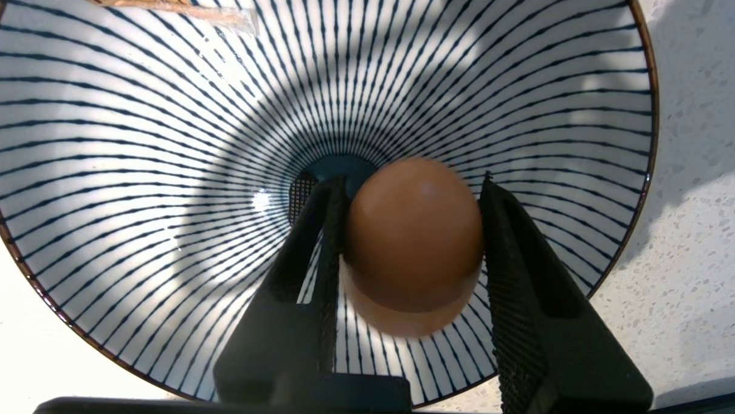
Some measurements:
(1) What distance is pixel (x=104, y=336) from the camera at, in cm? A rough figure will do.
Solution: 13 cm.
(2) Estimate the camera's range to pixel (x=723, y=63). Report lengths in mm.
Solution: 131 mm.
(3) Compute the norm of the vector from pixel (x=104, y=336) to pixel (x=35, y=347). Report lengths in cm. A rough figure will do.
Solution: 7 cm.
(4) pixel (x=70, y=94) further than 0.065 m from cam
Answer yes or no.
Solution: Yes.
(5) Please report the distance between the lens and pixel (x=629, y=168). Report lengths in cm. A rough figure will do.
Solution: 12 cm.
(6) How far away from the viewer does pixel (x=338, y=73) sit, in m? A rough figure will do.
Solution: 0.12 m.
